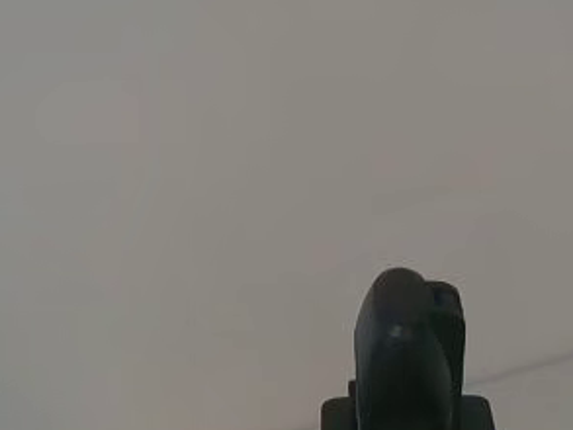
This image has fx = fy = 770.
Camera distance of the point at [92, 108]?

72.7cm.

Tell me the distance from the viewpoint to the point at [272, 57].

63.5cm.

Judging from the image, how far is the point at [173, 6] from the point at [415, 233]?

27.3cm.

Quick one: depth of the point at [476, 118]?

58.4cm.

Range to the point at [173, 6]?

65.7cm.

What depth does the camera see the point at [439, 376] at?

14.5cm.

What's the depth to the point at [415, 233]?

63.7cm.

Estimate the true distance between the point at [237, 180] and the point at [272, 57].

11.5cm.

